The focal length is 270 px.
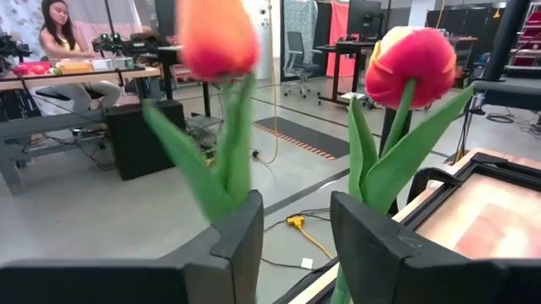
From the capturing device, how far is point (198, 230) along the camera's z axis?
175.0cm

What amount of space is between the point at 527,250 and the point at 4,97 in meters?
2.972

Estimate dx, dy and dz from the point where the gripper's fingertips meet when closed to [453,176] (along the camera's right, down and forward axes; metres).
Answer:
(0.366, 0.026, 0.456)

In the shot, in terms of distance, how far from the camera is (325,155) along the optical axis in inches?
108.97

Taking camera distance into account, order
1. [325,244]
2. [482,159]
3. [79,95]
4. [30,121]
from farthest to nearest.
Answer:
[79,95]
[30,121]
[325,244]
[482,159]

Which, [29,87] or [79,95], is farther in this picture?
[79,95]

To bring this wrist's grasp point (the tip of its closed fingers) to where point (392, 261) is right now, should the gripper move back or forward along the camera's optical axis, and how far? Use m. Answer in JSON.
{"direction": "back", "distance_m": 0.048}

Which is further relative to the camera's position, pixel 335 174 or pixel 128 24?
pixel 128 24

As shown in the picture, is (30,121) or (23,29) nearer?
(30,121)

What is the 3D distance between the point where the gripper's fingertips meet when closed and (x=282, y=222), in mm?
1780

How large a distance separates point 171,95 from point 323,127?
1.888 metres

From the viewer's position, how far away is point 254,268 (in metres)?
0.083

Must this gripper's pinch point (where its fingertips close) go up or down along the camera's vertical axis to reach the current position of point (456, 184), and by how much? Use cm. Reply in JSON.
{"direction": "down", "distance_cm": 4.0}

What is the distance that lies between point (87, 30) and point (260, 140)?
2.077 meters

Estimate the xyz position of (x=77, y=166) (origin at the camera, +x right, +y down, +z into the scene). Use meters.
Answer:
(-1.846, 0.114, 2.559)

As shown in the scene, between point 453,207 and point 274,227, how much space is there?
4.565 feet

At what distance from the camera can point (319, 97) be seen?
472.6 cm

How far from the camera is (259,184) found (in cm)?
228.6

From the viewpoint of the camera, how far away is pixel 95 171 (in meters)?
2.477

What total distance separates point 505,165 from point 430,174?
0.715ft

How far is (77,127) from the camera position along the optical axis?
2.409 meters

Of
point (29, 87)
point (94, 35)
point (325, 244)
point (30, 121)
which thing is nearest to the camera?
point (325, 244)

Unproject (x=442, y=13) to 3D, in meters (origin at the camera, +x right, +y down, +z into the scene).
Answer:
(3.139, -2.625, 5.015)

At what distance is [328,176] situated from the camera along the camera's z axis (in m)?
2.388

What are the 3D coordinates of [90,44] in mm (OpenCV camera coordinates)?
(-1842, -1112, 2728)

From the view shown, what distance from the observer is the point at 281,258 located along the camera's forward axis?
61.07 inches

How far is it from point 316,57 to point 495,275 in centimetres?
564.7
